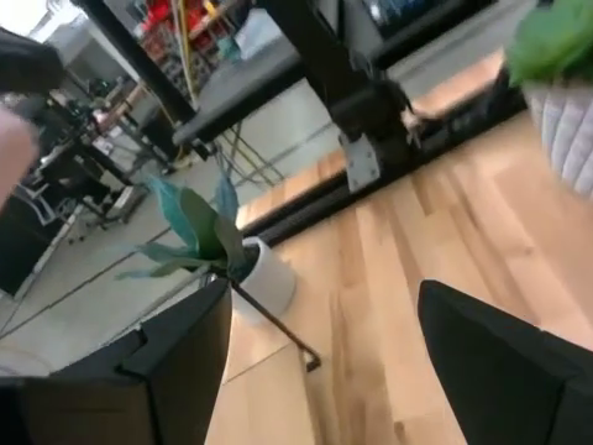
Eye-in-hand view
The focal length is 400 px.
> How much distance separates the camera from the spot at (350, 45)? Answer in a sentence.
Measured from the camera, the spot at (350, 45) is 861 millimeters away.
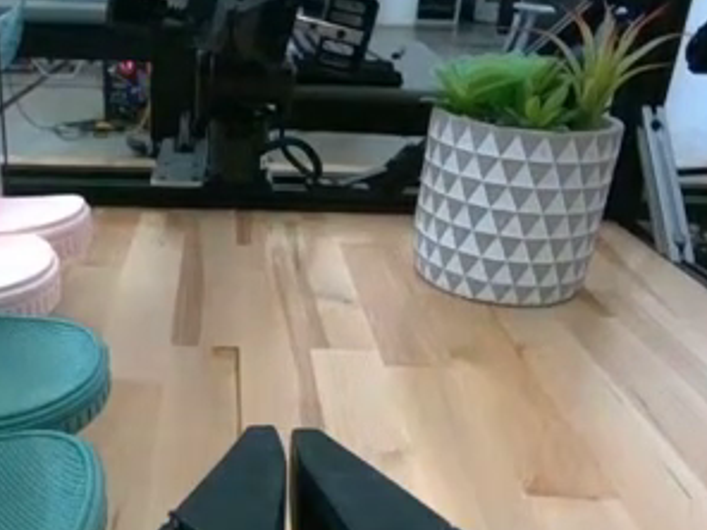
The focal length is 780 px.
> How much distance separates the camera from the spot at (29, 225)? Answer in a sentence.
Measured from the camera, the spot at (29, 225) is 529 millimeters away.
